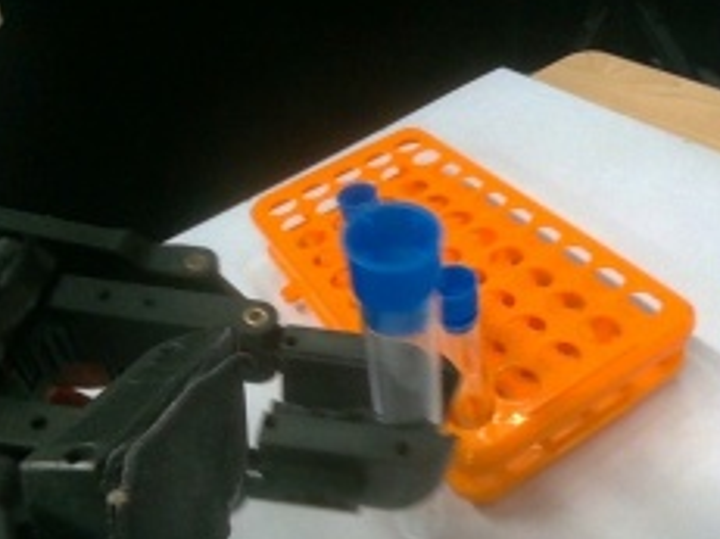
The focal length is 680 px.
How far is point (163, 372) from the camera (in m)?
0.08
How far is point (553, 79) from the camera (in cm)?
59.3
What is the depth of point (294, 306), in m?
0.41
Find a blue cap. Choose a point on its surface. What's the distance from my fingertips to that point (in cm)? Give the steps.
Where the fingertips would meet: at (488, 369), depth ≈ 11.2 cm
Blue cap: at (394, 232), depth ≈ 11.0 cm
Forward = object depth - fingertip depth = 11.0 - 11.2 = -0.2 cm
Right of the fingertips ≈ -1.5 cm
Down from the fingertips ≈ -2.2 cm
Total distance = √(forward² + right² + down²) = √((-0.2)² + (-1.5)² + (-2.2)²) = 2.7 cm
